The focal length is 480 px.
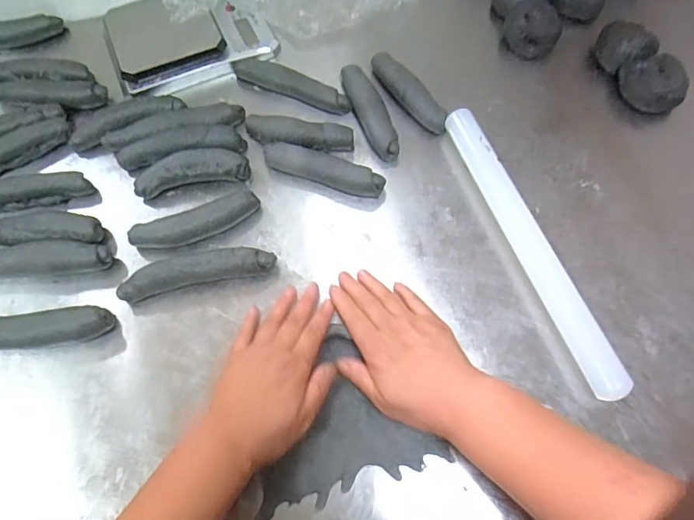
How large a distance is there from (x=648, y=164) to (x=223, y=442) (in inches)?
19.56

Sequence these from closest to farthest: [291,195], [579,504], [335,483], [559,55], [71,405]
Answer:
[579,504]
[335,483]
[71,405]
[291,195]
[559,55]

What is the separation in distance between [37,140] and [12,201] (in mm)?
77

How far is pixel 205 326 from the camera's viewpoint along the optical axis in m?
0.451

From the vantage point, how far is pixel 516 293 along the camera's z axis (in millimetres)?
459

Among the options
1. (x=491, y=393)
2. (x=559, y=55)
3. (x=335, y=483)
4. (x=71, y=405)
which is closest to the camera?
(x=491, y=393)

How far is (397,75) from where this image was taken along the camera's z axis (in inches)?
21.58

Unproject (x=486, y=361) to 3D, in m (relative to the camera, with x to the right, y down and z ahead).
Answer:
(0.124, 0.090, 0.431)

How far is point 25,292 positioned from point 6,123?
0.199 m

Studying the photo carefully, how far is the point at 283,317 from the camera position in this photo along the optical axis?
435 mm

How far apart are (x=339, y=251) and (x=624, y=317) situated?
0.897ft

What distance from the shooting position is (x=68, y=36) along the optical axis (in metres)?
0.641

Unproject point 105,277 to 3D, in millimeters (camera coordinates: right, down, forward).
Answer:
(-239, 17, 480)

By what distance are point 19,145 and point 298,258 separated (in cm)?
33.5

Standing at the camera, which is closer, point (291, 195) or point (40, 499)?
point (40, 499)

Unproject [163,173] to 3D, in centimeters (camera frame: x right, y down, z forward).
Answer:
(-18.8, -8.8, 49.7)

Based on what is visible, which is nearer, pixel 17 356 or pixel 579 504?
pixel 579 504

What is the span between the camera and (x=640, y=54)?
0.539 meters

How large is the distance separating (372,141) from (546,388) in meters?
0.301

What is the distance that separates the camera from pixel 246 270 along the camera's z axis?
454 mm

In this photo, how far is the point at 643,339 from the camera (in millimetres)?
436

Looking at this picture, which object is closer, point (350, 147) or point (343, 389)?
point (343, 389)

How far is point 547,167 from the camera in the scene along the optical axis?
52.3cm
